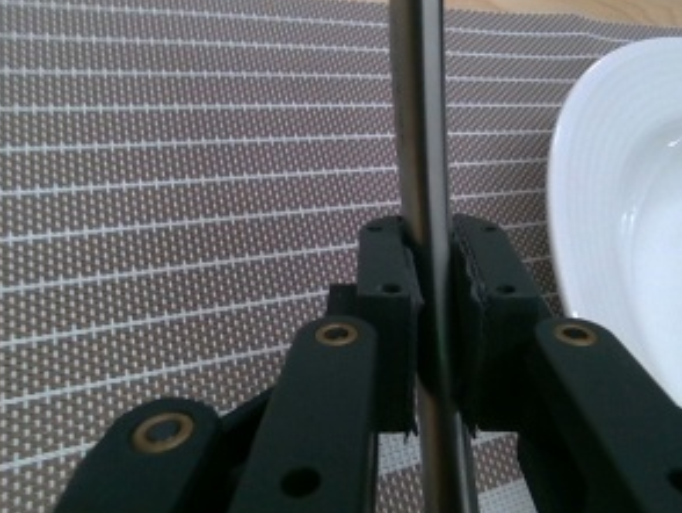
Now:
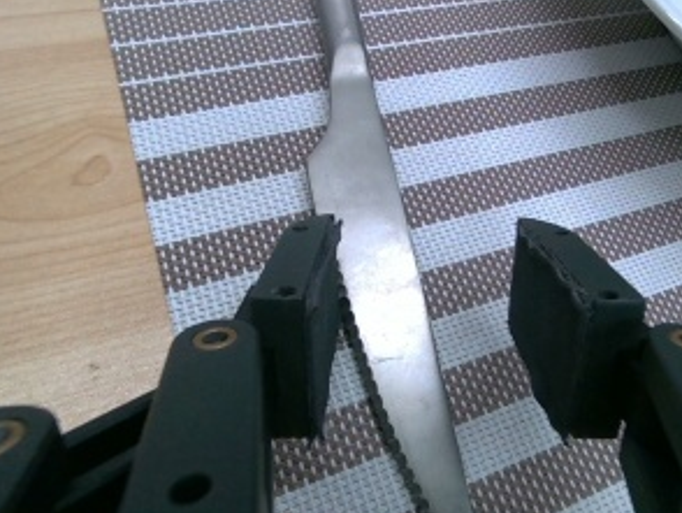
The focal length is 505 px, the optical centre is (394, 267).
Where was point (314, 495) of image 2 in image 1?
out of view
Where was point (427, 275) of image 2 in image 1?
out of view
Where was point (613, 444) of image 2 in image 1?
on the gripper
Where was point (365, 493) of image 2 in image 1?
out of view
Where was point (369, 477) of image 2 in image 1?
out of view
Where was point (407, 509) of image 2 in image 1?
out of view
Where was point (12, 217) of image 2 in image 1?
out of view
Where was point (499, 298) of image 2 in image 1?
out of view
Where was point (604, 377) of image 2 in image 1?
on the gripper
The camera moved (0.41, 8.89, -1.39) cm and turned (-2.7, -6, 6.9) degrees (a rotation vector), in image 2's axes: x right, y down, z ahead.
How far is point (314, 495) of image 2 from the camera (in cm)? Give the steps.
Same point in image 1: out of view, so can't triangulate
Depth by eye ~ 9.5 cm
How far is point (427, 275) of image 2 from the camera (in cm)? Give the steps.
Same point in image 1: out of view, so can't triangulate
Depth by eye ~ 11.7 cm
